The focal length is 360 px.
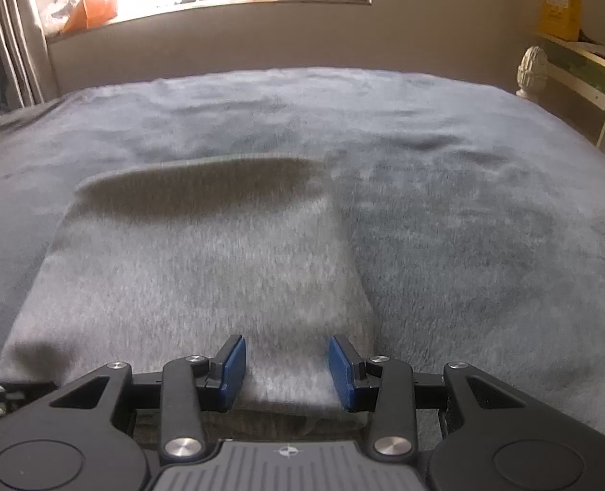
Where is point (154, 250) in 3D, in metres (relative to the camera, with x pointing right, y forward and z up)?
(-0.100, 0.229, -0.003)

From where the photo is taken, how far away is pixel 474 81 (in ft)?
4.174

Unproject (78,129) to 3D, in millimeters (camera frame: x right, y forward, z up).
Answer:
(-394, 524, 210)

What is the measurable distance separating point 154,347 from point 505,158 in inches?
18.88

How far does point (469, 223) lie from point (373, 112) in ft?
0.898

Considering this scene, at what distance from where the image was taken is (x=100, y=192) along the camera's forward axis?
273mm

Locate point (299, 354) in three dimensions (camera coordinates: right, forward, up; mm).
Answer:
(-1, 168, -52)

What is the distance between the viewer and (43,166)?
426 millimetres

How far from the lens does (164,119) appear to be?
51.3 centimetres

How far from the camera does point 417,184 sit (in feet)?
1.220

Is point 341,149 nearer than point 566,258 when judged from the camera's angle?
No

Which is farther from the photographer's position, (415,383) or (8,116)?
(8,116)

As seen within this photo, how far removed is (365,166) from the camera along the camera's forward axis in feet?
1.289

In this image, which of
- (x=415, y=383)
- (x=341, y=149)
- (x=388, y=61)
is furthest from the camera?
(x=388, y=61)

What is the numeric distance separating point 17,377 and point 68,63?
162.6cm

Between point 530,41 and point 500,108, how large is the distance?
970 mm

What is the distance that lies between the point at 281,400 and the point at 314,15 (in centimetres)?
140.2

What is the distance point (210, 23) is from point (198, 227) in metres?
1.302

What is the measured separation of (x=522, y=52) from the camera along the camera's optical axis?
3.760ft

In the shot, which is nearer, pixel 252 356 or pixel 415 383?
pixel 415 383

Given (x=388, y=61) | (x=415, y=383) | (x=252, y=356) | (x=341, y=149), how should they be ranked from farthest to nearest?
1. (x=388, y=61)
2. (x=341, y=149)
3. (x=252, y=356)
4. (x=415, y=383)

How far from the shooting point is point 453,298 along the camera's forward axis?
0.253 metres

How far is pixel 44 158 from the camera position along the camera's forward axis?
0.448 metres
